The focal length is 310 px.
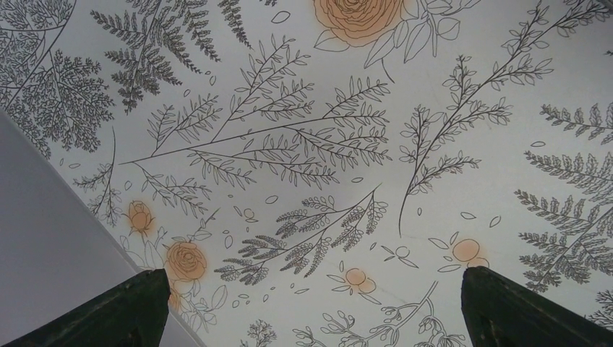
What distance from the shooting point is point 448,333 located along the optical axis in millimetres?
166

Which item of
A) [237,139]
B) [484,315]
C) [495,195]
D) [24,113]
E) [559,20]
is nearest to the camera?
[484,315]

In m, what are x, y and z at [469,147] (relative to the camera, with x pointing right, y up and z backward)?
(0.073, 0.011, -0.140)

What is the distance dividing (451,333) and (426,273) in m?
0.038

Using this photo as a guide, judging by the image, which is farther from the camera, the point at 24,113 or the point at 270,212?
the point at 24,113

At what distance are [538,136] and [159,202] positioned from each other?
0.198 meters

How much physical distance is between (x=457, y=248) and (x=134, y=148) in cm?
18.3

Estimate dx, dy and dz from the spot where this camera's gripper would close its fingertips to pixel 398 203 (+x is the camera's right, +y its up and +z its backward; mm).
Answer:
(43, 19, -59)

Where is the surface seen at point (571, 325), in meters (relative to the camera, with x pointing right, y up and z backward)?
(0.049, -0.029, -0.058)

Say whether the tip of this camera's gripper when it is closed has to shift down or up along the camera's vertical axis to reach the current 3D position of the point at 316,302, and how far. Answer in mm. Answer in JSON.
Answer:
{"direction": "down", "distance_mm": 40}

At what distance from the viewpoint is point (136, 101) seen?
0.565 feet

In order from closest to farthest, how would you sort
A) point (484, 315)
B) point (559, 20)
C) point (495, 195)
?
point (484, 315) → point (559, 20) → point (495, 195)

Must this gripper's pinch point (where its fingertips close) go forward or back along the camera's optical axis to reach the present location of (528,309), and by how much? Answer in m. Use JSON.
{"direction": "back", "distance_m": 0.029}

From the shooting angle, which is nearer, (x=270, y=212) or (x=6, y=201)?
(x=270, y=212)

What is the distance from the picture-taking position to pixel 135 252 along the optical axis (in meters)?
0.201

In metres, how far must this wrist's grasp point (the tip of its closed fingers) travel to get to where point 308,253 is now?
0.078

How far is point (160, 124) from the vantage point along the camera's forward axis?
17.3cm

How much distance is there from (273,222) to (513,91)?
5.08 inches

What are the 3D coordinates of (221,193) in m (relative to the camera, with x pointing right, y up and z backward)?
(-0.048, -0.012, -0.175)

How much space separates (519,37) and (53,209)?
27.6cm

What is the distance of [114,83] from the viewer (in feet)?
0.566

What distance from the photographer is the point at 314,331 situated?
185mm

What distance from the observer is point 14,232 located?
0.194m

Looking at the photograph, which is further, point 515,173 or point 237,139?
point 237,139

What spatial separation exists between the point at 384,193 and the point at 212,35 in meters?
0.115

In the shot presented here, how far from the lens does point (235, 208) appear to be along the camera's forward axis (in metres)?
0.176

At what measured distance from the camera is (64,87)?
0.591ft
